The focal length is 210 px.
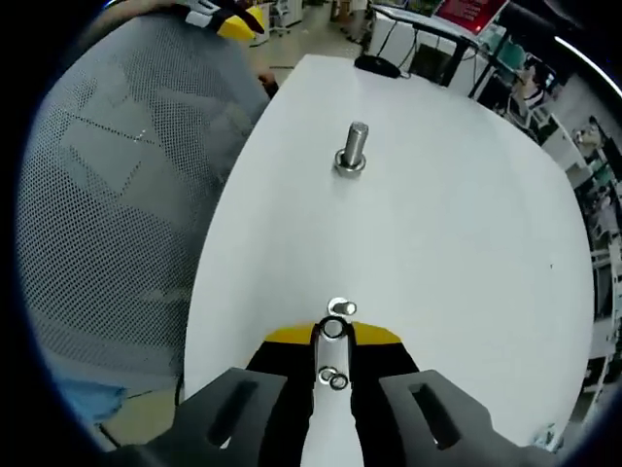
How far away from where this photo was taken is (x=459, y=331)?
0.18 meters

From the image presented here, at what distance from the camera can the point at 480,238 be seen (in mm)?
226

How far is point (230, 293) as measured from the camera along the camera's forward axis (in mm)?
184

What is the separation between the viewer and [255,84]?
262 millimetres

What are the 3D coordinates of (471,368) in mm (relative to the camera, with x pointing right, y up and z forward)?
(183, -167, 163)

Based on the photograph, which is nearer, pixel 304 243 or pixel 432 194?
pixel 304 243

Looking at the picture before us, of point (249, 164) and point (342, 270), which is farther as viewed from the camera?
point (249, 164)

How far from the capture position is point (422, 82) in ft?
1.26

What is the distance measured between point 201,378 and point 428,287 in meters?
0.27

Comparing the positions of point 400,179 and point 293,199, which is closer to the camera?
point 293,199

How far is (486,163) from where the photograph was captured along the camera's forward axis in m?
0.28

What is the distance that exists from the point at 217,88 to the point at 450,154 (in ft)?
1.25

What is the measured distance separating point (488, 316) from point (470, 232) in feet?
0.39

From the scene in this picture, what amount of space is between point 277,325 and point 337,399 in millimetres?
98

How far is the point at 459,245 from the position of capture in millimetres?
219

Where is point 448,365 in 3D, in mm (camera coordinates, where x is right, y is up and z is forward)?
(142, -150, 167)

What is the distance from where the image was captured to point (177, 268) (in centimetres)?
19.7

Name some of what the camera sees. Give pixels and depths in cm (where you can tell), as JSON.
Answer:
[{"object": "small metal bolt", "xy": [333, 331]}, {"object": "table", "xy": [466, 214], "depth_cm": 23.7}]
